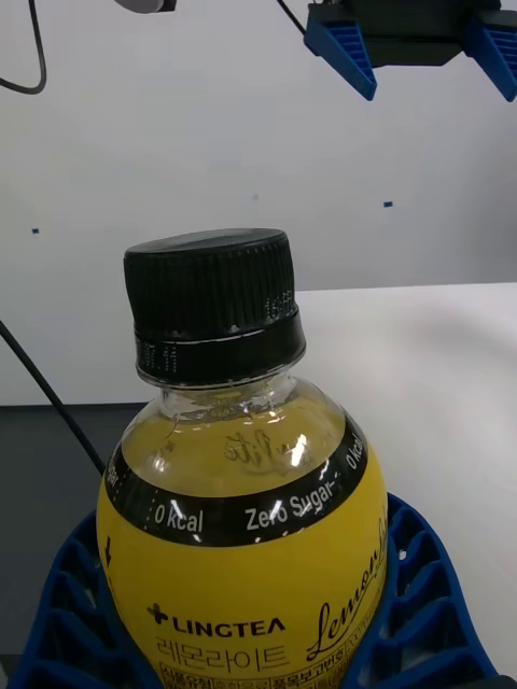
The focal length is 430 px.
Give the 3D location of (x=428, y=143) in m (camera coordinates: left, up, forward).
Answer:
(-0.613, 0.722, 1.476)

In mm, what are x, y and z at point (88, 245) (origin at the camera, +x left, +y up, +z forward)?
(661, 410, 1688)

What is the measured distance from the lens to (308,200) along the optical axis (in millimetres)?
1579

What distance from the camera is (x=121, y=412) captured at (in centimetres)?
191.5

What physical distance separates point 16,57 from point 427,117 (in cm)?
140.4

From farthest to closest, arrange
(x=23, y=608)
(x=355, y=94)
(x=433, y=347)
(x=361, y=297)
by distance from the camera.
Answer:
(x=355, y=94) > (x=23, y=608) > (x=361, y=297) > (x=433, y=347)

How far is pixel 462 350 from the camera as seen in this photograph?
21.28 inches

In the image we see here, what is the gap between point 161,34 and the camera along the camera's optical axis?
1.383 metres

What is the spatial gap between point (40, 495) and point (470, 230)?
182.8 cm

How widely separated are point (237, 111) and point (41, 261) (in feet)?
3.187

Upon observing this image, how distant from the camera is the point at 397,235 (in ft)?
5.254

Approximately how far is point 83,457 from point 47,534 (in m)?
0.388

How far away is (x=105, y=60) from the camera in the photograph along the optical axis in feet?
4.660

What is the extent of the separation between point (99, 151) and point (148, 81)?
0.982 feet

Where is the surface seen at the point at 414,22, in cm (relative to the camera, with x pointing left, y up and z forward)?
(-13.2, 27.0, 34.6)

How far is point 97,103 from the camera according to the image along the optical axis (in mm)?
1477

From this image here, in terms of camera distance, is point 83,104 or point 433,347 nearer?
point 433,347

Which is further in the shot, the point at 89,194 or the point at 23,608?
the point at 89,194

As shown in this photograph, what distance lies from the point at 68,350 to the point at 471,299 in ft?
5.420

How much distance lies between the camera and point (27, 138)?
1.528 metres

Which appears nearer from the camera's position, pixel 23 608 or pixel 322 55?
pixel 322 55

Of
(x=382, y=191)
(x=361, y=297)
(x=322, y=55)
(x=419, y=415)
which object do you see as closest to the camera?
(x=322, y=55)

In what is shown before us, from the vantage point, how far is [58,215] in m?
1.644
